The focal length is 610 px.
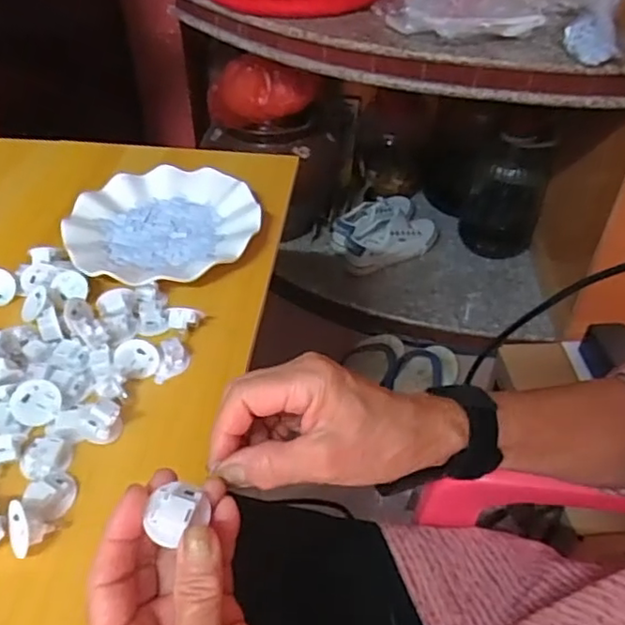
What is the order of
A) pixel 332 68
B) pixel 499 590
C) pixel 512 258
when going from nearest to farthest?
pixel 499 590 < pixel 332 68 < pixel 512 258

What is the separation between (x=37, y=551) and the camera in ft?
1.24

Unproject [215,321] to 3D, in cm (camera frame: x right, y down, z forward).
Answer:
(-8.3, 0.7, 52.4)

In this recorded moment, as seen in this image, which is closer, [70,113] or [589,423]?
[589,423]

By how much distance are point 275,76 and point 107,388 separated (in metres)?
0.85

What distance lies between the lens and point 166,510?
30.3 cm

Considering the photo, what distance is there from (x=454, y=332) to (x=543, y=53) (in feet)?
1.79

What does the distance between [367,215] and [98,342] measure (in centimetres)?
94.9

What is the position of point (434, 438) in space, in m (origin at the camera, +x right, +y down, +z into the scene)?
(0.068, 0.070, 0.347)

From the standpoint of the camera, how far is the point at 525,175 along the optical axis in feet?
3.96

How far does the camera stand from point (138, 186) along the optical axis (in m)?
0.65

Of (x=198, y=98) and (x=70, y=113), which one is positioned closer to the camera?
(x=70, y=113)

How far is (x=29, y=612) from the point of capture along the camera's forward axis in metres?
0.36

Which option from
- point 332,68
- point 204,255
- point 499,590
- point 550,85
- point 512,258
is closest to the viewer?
point 499,590

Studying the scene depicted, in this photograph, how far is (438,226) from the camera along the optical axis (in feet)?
4.64

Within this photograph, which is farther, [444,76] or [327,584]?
[444,76]

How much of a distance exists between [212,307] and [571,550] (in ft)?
1.52

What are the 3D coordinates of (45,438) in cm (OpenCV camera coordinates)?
(-18.3, 8.6, 42.2)

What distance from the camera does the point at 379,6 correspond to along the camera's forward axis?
3.120 ft

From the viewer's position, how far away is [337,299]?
4.149ft

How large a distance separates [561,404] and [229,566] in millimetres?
233

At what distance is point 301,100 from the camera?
1.17m

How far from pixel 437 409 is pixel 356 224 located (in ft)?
3.29
